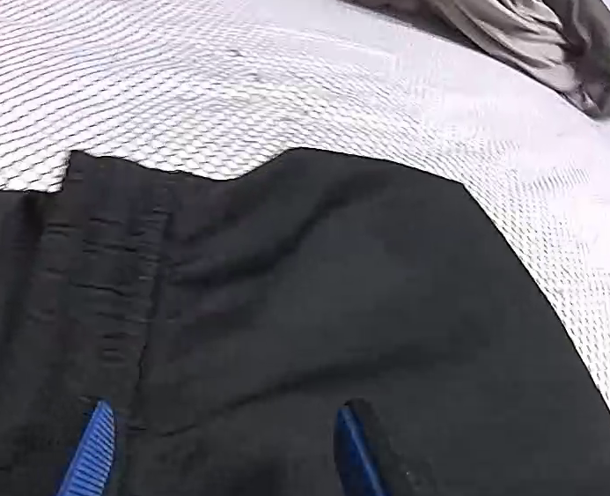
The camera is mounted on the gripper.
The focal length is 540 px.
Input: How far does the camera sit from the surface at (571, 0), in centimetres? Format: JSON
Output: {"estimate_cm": 80.7}
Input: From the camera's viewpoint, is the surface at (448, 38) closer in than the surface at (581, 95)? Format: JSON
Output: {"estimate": true}
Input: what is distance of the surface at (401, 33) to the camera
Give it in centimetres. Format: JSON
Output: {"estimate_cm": 65.7}
